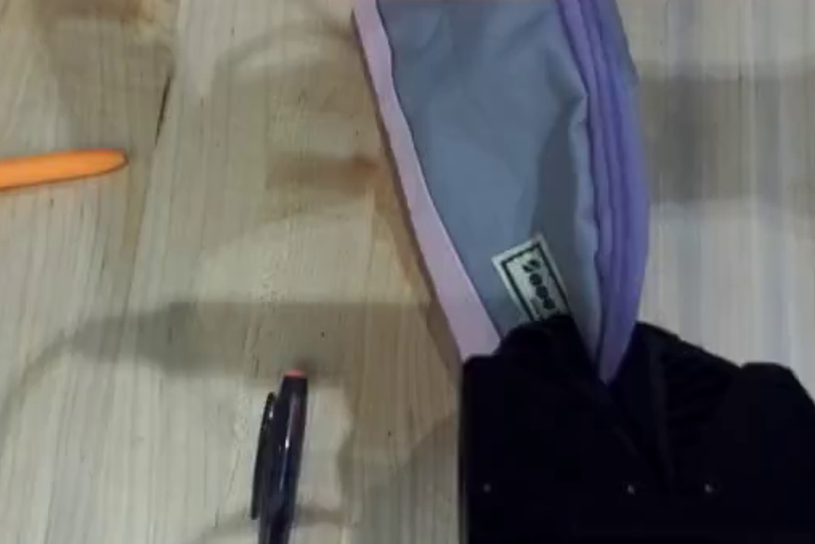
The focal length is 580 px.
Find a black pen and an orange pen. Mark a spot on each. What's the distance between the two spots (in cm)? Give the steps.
Black pen: pixel (281, 472), depth: about 22.5 cm
Orange pen: pixel (28, 170), depth: about 22.1 cm
Gap across the image: about 15.0 cm
Depth gap = 22.5 - 22.1 = 0.4 cm
Straight-line distance = sqrt(gap across the image^2 + depth gap^2) = sqrt(15.0^2 + 0.4^2) = 15.0 cm
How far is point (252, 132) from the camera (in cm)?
24.8
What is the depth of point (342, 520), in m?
0.231
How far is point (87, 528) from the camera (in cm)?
21.3
